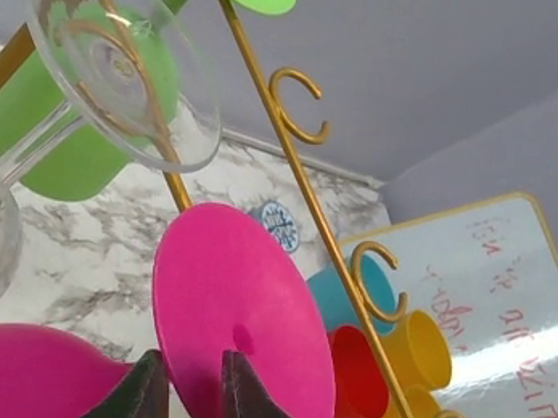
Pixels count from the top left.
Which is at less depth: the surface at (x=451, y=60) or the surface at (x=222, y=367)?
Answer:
The surface at (x=222, y=367)
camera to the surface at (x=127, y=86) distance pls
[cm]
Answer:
17.2 centimeters
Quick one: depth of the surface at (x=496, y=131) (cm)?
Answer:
105.7 centimeters
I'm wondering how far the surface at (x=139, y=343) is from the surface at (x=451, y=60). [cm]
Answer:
54.4 centimeters
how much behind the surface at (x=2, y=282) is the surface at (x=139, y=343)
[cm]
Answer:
34.0 centimeters
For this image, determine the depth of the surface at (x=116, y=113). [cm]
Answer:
16.2 centimeters
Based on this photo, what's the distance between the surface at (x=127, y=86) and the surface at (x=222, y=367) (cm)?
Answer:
8.1 centimeters
